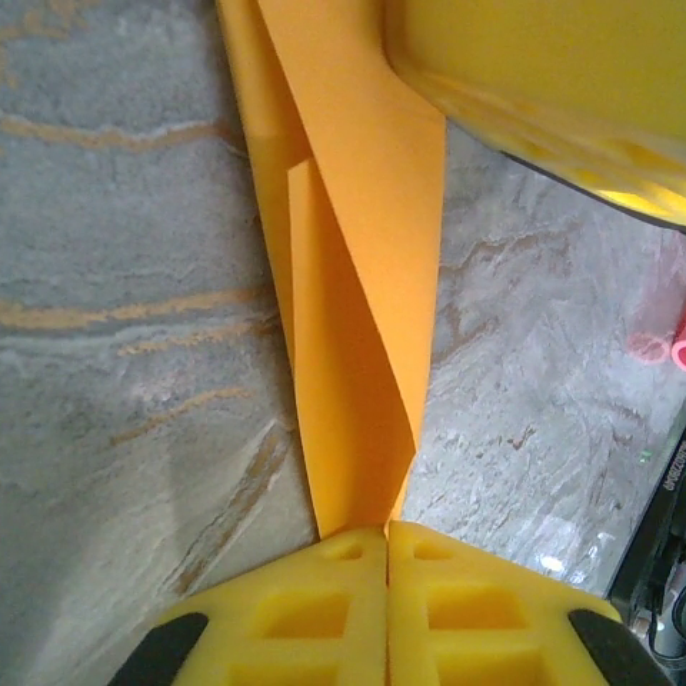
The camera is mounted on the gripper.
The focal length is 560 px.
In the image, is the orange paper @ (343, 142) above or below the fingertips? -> The orange paper @ (343, 142) appears above the fingertips in the image.
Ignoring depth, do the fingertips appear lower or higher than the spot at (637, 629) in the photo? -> In the photo, the fingertips appear higher than the spot at (637, 629).
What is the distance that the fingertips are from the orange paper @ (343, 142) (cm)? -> I estimate 6 cm.
